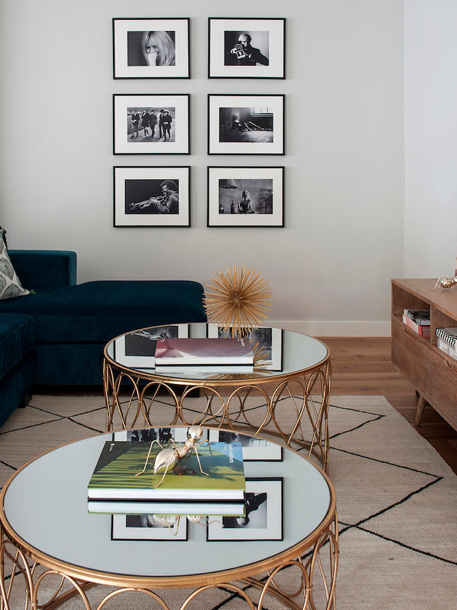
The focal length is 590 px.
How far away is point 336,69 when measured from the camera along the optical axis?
4.27 meters

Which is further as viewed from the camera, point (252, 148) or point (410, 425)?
point (252, 148)

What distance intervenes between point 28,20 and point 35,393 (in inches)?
109

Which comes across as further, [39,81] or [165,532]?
[39,81]

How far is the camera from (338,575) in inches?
62.7

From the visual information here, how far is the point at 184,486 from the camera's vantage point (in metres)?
1.17

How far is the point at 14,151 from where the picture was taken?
4358 mm

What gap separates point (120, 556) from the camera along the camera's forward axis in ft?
3.38

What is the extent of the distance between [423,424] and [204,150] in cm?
259

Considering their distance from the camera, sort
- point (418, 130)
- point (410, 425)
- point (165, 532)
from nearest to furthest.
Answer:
point (165, 532), point (410, 425), point (418, 130)

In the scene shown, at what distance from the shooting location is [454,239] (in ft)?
11.5

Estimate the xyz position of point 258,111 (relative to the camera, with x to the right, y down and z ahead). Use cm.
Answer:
(22, -141, 428)

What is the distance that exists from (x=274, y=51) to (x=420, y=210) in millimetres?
1549

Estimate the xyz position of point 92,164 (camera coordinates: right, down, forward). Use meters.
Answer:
(-1.01, -1.04, 4.36)

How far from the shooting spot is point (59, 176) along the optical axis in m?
4.38

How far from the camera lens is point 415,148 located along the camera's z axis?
4.11 meters

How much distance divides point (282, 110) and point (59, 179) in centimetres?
172

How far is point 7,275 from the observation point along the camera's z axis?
3340 millimetres

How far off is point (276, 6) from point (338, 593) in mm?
3938

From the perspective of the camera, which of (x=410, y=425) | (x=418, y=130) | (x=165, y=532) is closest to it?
(x=165, y=532)

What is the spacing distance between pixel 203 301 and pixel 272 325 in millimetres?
1309

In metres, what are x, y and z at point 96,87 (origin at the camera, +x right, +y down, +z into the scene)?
(-0.96, -1.58, 4.29)

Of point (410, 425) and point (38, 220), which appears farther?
point (38, 220)
